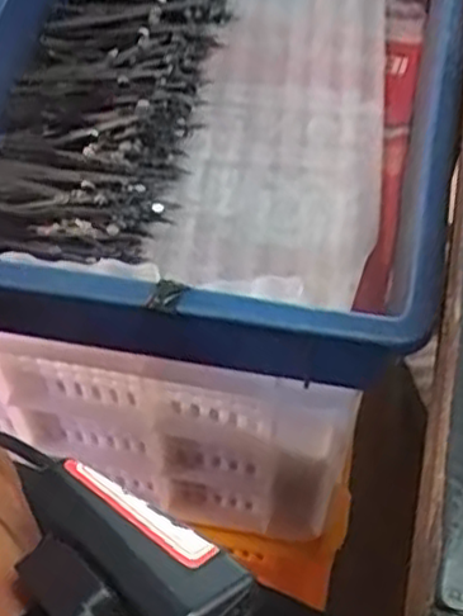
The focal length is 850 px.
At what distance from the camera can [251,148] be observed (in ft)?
1.820

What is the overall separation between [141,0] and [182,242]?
187 millimetres

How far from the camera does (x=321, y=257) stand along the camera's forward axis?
49.4 centimetres

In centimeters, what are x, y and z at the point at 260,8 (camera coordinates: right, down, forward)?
(1.9, -20.6, 61.7)

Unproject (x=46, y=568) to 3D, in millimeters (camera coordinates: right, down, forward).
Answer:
(-50, 70, 220)

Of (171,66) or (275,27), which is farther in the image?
(275,27)

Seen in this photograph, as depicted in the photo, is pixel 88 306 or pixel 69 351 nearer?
pixel 88 306

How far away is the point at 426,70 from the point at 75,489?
398 millimetres

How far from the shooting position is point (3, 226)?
467 millimetres

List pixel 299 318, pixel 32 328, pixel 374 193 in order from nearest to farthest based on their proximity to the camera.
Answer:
pixel 299 318 < pixel 32 328 < pixel 374 193

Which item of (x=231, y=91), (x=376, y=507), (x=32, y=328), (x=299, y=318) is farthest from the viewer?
(x=376, y=507)

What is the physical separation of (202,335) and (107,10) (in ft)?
0.907

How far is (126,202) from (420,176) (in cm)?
15.9

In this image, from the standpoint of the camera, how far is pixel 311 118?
56.2cm

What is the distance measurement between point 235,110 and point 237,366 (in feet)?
0.643

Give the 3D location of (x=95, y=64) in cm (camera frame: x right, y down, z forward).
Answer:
(-8.6, -15.2, 54.6)

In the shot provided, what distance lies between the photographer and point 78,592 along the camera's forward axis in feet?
0.696

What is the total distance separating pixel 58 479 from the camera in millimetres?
240

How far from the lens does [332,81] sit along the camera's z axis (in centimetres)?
58.1

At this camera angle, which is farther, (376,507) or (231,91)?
(376,507)

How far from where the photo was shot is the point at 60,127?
51.1cm

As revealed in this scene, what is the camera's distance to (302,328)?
39.1cm

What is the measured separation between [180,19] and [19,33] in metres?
0.105
